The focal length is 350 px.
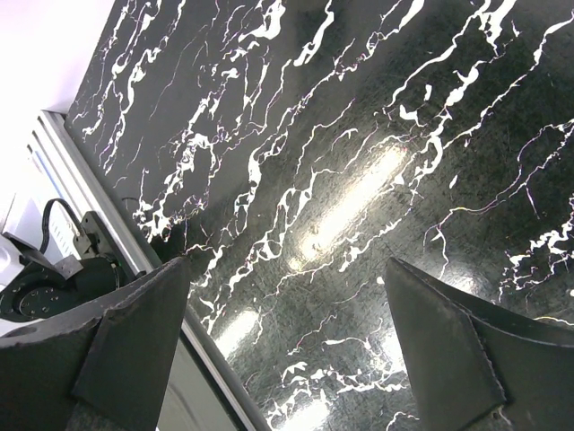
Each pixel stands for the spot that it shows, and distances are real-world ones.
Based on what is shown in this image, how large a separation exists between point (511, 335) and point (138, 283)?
0.331ft

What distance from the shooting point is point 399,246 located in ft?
0.907

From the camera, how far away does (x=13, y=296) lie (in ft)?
1.132

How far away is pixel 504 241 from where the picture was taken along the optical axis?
9.40 inches

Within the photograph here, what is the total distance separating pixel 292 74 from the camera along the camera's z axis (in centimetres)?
31.7

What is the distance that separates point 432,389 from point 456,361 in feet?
0.067

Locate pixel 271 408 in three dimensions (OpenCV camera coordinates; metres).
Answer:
(-0.019, 0.190, 0.352)

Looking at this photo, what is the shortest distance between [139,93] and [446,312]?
1.465 feet

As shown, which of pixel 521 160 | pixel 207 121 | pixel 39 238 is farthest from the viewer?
pixel 39 238

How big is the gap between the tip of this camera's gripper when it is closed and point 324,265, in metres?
0.167

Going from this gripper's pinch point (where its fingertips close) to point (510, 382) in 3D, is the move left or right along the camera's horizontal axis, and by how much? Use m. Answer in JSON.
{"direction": "right", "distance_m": 0.043}

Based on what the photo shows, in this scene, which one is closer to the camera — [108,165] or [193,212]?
[193,212]

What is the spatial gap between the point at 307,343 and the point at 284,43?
0.908 feet

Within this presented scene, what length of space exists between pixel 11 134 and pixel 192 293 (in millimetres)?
433

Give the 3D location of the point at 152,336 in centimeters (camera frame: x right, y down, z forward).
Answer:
(-4.3, 3.6, 10.9)

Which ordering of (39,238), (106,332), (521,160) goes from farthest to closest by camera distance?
1. (39,238)
2. (521,160)
3. (106,332)

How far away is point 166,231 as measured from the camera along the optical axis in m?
0.420

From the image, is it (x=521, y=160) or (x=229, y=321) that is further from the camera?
(x=229, y=321)

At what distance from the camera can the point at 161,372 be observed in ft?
0.381

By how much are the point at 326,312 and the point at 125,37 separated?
41.5 cm

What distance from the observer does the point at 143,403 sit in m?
0.101

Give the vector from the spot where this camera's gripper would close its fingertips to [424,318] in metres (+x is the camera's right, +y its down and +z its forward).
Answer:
(0.043, 0.011, -0.042)

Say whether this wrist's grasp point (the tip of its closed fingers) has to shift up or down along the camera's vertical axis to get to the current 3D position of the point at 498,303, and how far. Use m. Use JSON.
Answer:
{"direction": "down", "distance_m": 0.039}

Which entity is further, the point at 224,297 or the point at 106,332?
the point at 224,297

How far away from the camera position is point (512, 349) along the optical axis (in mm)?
65

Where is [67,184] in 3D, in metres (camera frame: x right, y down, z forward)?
(-0.338, -0.053, 0.528)

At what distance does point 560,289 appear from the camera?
22.4 centimetres
